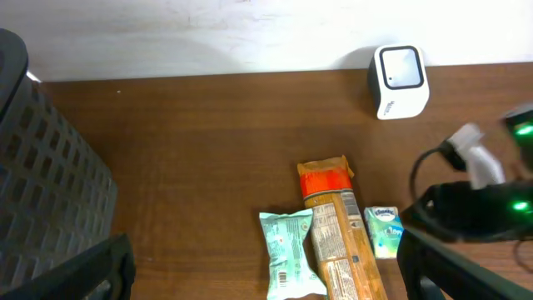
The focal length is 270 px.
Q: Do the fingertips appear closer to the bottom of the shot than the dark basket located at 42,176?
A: Yes
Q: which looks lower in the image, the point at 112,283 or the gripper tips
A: The point at 112,283
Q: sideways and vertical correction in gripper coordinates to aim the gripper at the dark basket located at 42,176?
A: 0.25 m left / 0.09 m down
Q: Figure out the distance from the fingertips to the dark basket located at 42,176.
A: Approximately 0.32 m
